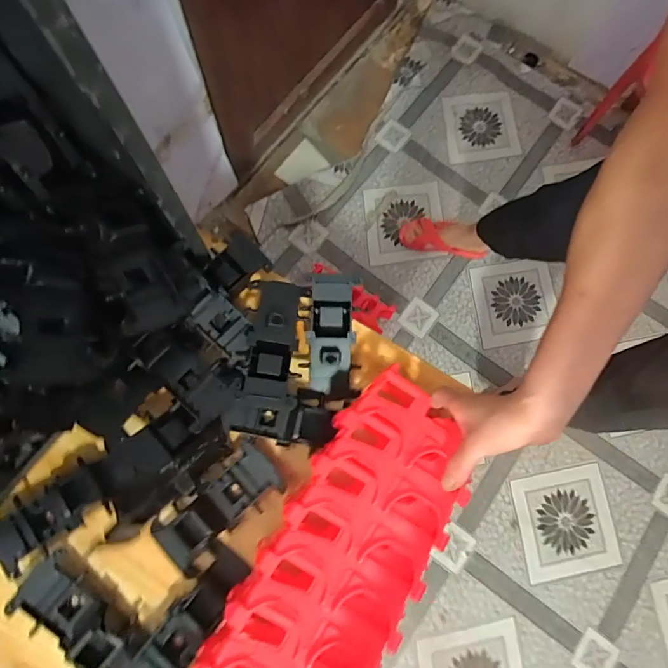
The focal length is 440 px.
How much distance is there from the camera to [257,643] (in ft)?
1.251

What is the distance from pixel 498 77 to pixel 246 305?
1.241m

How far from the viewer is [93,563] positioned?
473 mm

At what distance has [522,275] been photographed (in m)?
1.158

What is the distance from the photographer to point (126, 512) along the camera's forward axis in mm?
424

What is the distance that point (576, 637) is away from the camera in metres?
0.937

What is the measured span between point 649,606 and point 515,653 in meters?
0.321

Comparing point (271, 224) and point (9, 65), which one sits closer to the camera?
point (9, 65)

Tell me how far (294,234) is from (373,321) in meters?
0.314

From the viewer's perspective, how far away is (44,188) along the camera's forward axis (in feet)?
1.222

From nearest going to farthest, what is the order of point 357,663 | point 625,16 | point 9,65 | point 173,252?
point 9,65 → point 357,663 → point 173,252 → point 625,16

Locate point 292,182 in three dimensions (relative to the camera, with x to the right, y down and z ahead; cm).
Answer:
(-11.4, -41.5, 119.3)

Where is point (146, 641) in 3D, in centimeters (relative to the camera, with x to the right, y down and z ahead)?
(-19.0, 31.2, 44.2)

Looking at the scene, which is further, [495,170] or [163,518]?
[495,170]

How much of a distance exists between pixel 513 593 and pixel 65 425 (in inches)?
38.23

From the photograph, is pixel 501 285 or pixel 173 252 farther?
pixel 501 285

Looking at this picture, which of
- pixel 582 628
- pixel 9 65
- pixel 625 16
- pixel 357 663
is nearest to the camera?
pixel 9 65

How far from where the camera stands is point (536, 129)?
4.221 ft

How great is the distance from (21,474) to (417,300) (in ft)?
2.924

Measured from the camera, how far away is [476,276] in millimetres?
1156

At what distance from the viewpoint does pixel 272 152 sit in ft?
3.901

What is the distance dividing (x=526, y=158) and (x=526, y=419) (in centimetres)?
114.2

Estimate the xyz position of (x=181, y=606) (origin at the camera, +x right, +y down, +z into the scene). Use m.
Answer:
(-0.151, 0.269, 0.430)
